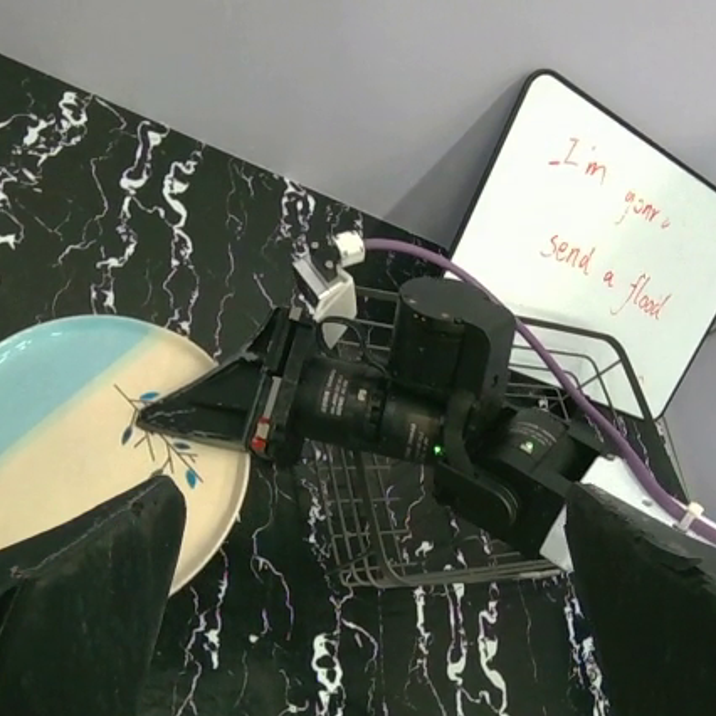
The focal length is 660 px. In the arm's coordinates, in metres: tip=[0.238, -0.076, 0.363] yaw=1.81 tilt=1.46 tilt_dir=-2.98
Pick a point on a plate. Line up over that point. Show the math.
Plate: at (31, 437)
Going straight down, the gripper lands at: (69, 703)
Gap right in the picture ≈ -0.068 m
Gap up in the picture ≈ 0.159 m
Picture right, in the arm's axes = (cos(yaw), sin(yaw)) = (cos(1.81), sin(1.81)) = (-0.237, 0.972)
Picture up, in the arm's axes = (-sin(yaw), cos(yaw)) = (-0.972, -0.237)
Move = gap right × picture right + gap up × picture up = -0.068 × (-0.237, 0.972) + 0.159 × (-0.972, -0.237) = (-0.138, -0.104) m
Target = tip + move = (0.238, -0.076) + (-0.138, -0.104) = (0.100, -0.180) m
Length of the move = √((-0.138)² + (-0.104)²) = 0.173 m
Lined up to begin with (within 0.02 m)? 0.173 ≥ 0.02, so no
